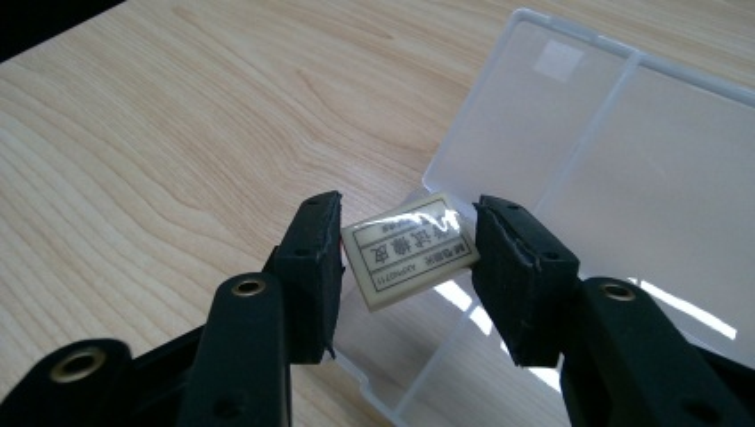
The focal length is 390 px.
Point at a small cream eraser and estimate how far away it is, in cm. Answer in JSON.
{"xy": [401, 267], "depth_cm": 9.6}
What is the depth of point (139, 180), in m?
0.18
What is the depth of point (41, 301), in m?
0.15
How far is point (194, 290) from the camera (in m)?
0.15
